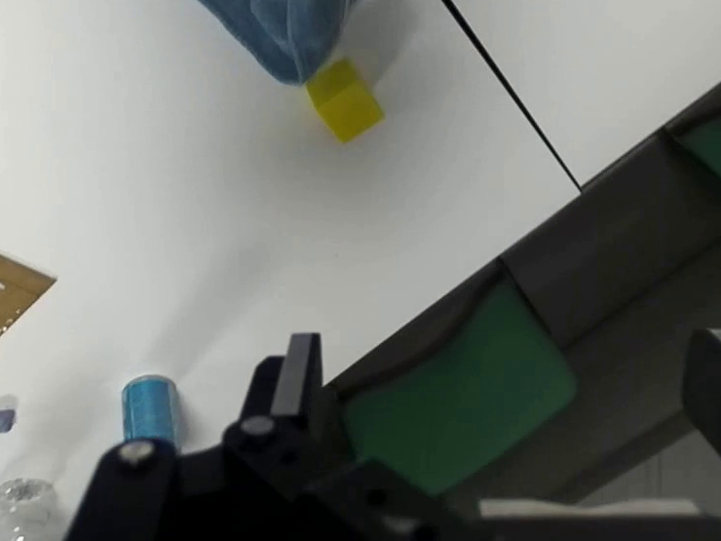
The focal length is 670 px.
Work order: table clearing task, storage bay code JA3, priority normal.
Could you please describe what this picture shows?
A tilted view from above shows a white table with a yellow block, a blue cloth, a blue cylinder and a few partly visible items, next to green-seated furniture, with dark gripper parts in the foreground.
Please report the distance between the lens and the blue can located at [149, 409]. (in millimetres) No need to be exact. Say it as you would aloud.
eight hundred eleven millimetres
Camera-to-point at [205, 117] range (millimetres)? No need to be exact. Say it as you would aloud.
six hundred twenty-eight millimetres
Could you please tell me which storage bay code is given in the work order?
The storage bay code is JA3.
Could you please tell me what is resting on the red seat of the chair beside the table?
The chair's seat is green, not red.
